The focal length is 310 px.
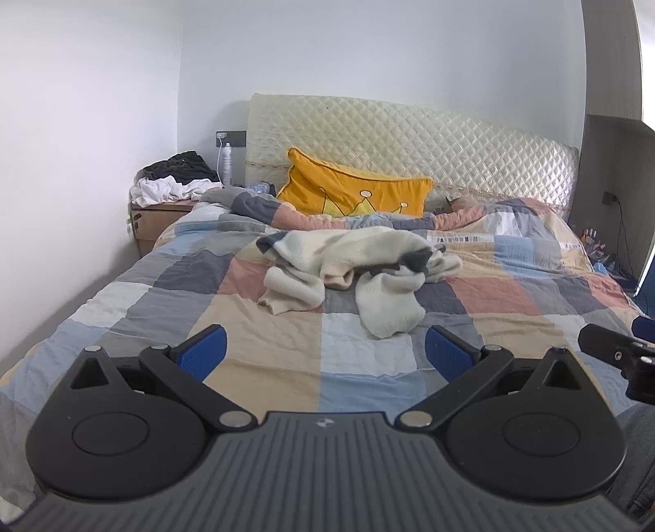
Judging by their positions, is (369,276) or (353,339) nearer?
(353,339)

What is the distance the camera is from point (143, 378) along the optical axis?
0.080m

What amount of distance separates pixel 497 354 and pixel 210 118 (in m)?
1.791

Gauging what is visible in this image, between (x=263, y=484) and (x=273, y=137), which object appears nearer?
(x=263, y=484)

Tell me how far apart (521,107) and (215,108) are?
1725 millimetres

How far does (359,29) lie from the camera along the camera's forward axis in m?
1.261

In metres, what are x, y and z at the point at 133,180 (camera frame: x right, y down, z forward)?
(-0.939, -0.369, 1.232)

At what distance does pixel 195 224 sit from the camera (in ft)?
3.237

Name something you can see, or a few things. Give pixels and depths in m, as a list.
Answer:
- headboard (414, 160): 1.365 m
- patchwork quilt (262, 360): 0.483 m
- orange cushion (355, 191): 1.280 m

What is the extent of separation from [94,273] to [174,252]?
1.893ft

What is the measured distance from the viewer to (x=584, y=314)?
64.3cm

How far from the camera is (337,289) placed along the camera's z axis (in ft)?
2.381

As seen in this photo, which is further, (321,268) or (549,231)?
(549,231)

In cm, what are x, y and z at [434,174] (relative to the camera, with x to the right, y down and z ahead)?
(51.6, -39.2, 137.2)

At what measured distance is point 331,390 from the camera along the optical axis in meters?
0.437

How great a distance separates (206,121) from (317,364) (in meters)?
1.549

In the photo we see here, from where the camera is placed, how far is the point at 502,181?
1335 millimetres

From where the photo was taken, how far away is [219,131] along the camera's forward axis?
1.537 meters
